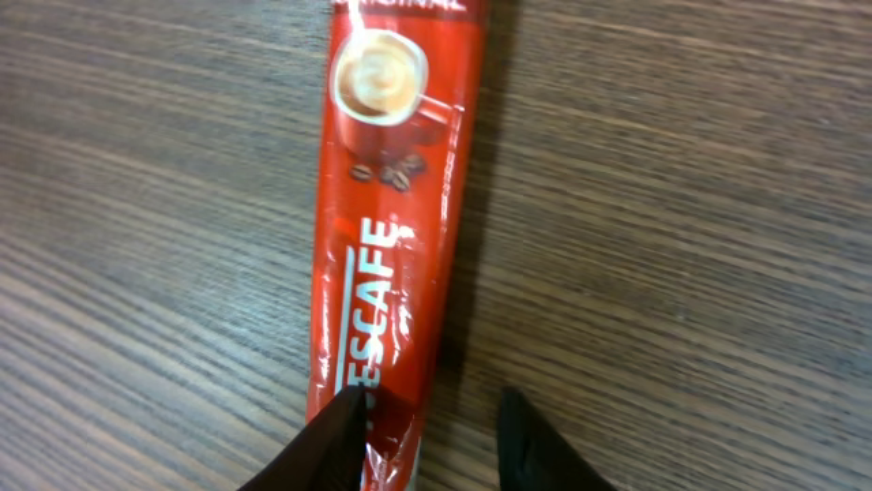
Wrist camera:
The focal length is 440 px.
[request] Looking at the wrist feed, should the fingers be moved up or down to point at the slim red foil snack stick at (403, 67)?
[reply] up
[request] Give me the depth of the slim red foil snack stick. In cm, please. Round it. Don't use digits.
[reply] eight centimetres
